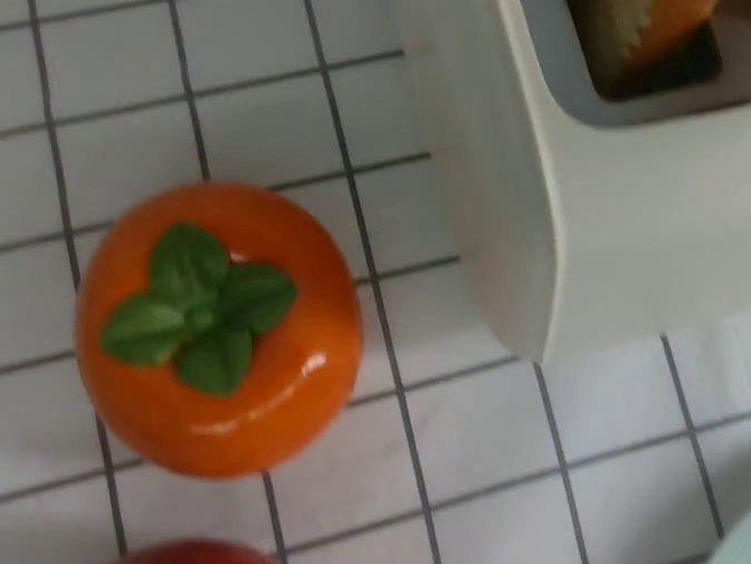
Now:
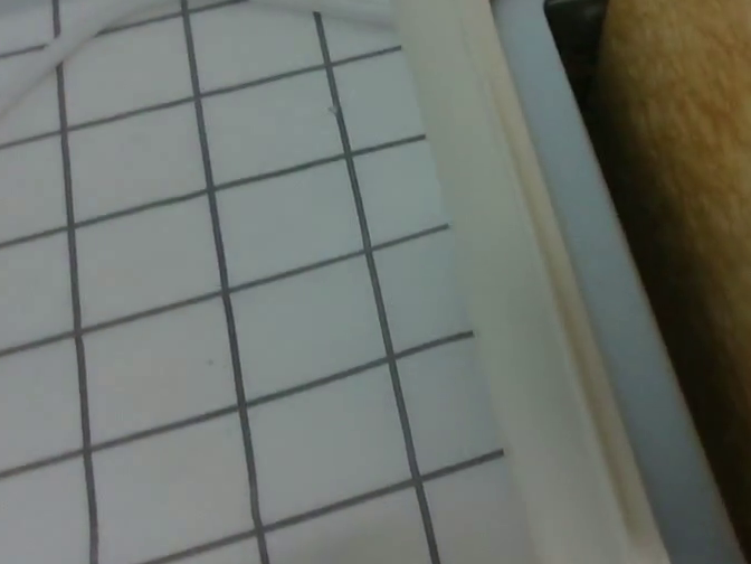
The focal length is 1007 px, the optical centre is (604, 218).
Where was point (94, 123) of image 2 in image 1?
out of view
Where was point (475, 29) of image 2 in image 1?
out of view
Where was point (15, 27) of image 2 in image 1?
out of view
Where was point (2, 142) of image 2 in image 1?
out of view
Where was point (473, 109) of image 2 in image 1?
out of view
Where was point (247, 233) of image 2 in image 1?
out of view
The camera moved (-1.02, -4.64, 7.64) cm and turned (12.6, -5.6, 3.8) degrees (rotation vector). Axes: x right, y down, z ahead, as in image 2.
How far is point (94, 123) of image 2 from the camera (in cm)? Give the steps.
Same point in image 1: out of view, so can't triangulate
Estimated depth ≈ 37.2 cm
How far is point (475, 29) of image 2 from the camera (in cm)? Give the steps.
Same point in image 1: out of view, so can't triangulate
Estimated depth ≈ 19.9 cm
